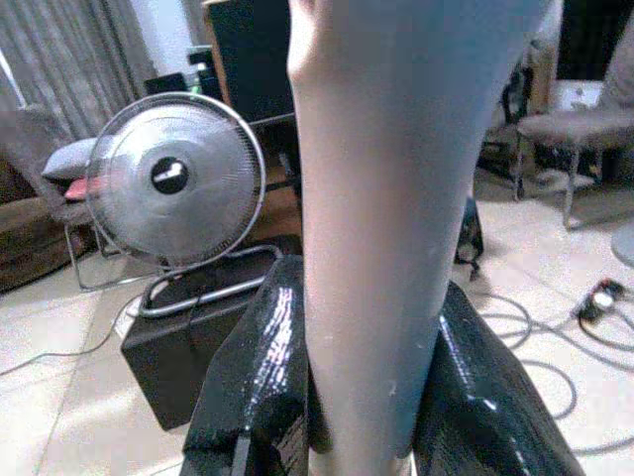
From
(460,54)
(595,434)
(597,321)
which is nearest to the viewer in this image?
(460,54)

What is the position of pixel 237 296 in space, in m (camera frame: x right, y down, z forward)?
(-0.191, 0.131, 0.935)

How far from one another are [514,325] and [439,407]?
1159 millimetres

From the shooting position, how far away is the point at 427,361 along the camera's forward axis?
0.199 feet

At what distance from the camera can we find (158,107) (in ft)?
2.895

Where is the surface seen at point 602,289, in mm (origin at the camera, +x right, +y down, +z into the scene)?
(785, 137, 1109)

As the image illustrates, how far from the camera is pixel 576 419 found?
83.3 cm

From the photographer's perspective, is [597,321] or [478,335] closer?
[478,335]

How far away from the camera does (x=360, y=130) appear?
0.054 metres

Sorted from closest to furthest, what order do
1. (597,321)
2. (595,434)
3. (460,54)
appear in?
(460,54) < (595,434) < (597,321)

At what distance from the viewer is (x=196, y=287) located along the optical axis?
0.975m

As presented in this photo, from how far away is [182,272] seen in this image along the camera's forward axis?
1053mm

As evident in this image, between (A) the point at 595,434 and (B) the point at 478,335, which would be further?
(A) the point at 595,434

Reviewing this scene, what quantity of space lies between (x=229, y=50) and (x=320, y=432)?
1.084m

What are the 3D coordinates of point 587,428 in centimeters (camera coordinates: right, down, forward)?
(54.4, 38.3, 81.3)

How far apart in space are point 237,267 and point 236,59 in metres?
0.524

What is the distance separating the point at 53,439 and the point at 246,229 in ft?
2.330

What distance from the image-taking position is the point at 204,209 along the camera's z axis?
0.894 meters

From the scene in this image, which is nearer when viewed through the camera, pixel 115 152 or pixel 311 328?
pixel 311 328

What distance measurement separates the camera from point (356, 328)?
0.183 ft

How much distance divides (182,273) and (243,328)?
41.21 inches

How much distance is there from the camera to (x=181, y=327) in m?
0.873

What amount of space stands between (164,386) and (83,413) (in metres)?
0.321
